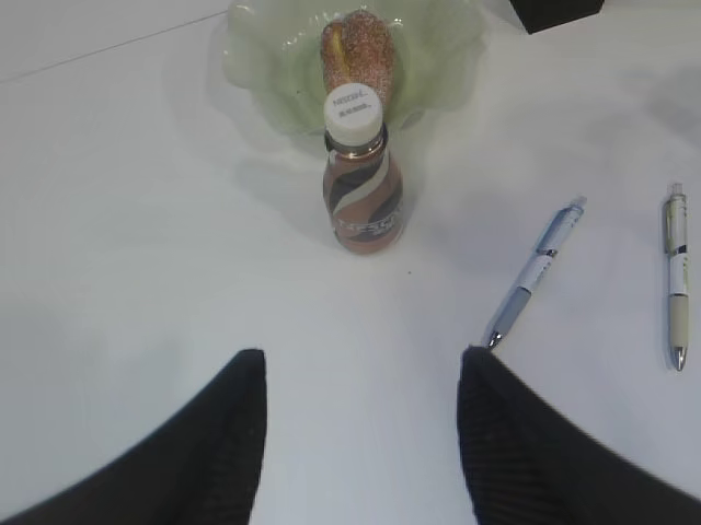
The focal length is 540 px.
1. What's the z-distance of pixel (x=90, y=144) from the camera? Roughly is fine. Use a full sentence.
Looking through the camera, pixel (x=90, y=144) is about 50 centimetres away.
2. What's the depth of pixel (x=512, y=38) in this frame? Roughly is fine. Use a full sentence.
In this image, the depth of pixel (x=512, y=38) is roughly 50 centimetres.
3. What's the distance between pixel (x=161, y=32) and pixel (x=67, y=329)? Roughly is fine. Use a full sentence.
The straight-line distance between pixel (x=161, y=32) and pixel (x=67, y=329) is 30 centimetres.
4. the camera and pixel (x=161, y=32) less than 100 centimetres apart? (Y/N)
Y
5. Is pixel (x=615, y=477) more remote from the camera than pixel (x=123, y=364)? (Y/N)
N
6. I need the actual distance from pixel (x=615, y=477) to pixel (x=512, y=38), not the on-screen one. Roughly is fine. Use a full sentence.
From pixel (x=615, y=477) to pixel (x=512, y=38) it is 50 centimetres.
